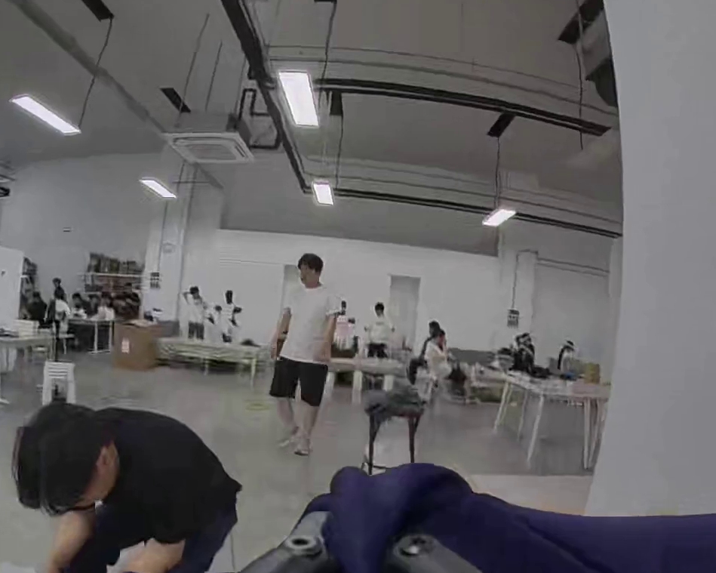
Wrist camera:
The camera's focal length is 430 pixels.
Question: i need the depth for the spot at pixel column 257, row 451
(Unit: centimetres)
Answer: Estimated at 357.1 centimetres.

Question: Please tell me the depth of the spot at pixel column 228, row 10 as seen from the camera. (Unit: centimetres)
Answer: Approximately 303.7 centimetres.

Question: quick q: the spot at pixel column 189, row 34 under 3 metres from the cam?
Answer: No.

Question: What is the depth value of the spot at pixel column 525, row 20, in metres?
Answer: That's 4.767 metres.

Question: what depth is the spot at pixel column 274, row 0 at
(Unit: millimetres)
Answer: Around 4931 millimetres.

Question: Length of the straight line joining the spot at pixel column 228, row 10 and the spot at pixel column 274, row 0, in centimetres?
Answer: Approximately 243.9 centimetres.

